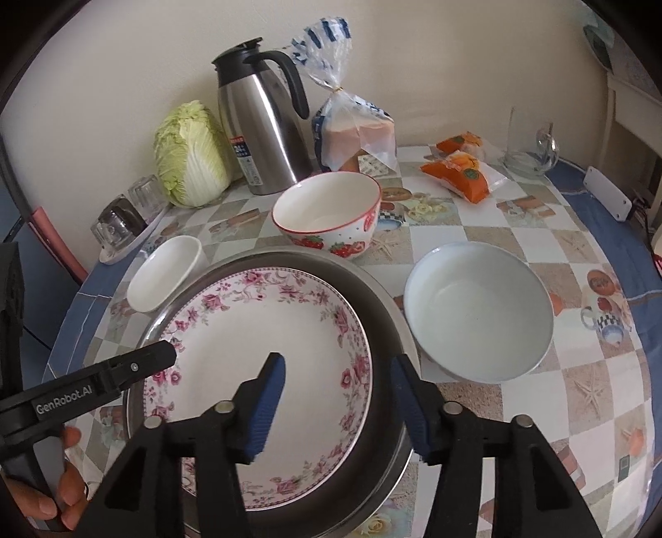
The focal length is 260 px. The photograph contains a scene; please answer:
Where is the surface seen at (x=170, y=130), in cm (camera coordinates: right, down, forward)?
(-28.0, -27.2, 29.7)

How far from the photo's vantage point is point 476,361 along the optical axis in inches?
6.65

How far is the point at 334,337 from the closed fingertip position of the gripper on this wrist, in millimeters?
45

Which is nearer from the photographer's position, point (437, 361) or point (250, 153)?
point (437, 361)

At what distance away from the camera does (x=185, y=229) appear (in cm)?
40.8

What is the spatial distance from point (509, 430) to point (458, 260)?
15.1 cm

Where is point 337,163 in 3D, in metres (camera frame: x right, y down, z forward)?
(0.002, -0.187, 0.338)

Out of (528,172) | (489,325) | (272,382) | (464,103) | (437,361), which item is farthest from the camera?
(464,103)

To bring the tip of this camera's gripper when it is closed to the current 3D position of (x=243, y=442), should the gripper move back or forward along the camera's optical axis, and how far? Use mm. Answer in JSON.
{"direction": "back", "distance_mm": 66}

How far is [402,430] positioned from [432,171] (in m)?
0.335

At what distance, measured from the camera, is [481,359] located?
0.168 m

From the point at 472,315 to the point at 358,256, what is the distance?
0.448 feet

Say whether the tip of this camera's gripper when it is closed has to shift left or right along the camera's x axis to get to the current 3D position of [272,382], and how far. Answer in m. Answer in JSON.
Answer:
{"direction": "left", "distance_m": 0.026}

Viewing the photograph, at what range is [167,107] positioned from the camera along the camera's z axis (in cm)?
38.0

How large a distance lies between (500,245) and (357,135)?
23.3cm

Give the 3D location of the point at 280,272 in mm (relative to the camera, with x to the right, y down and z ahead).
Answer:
(-44, -15, 200)

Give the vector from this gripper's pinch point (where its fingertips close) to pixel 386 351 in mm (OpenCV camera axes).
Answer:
(28, -2, 12)

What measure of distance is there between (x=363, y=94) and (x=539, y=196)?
358mm

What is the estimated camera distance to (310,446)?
0.442 ft

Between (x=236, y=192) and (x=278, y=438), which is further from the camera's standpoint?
(x=236, y=192)

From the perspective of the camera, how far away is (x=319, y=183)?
282mm

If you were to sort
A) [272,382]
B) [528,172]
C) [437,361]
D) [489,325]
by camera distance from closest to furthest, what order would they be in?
[272,382], [437,361], [489,325], [528,172]

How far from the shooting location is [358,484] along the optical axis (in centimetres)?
10.0

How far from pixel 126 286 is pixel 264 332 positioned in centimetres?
36.1

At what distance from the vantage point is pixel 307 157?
409 mm

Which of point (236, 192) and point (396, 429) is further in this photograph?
point (236, 192)

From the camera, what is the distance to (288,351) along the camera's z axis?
189mm
